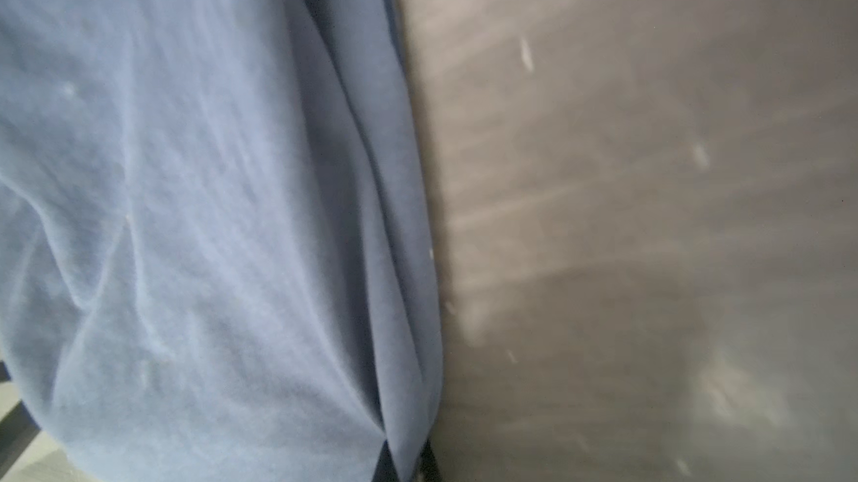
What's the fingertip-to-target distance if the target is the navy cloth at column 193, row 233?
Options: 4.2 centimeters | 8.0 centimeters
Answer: 8.0 centimeters
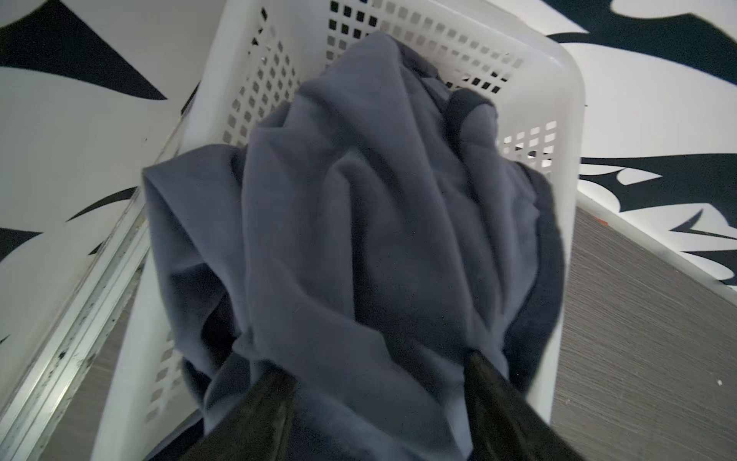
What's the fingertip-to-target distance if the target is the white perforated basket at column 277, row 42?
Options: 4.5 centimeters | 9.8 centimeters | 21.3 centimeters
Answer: 21.3 centimeters
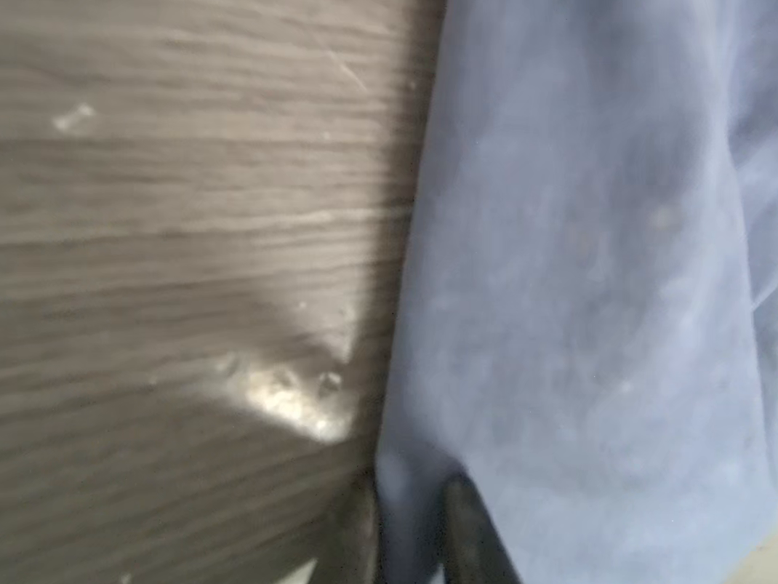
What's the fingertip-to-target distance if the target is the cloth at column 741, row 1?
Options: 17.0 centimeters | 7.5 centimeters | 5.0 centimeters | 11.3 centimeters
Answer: 11.3 centimeters
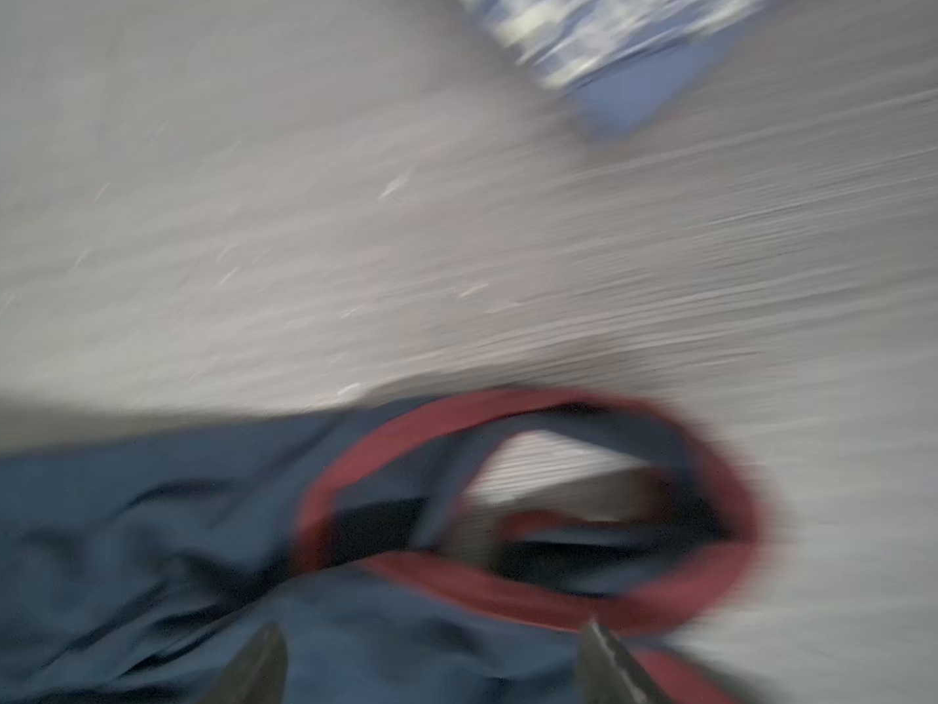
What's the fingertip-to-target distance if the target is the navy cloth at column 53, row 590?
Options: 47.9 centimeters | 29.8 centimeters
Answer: 29.8 centimeters
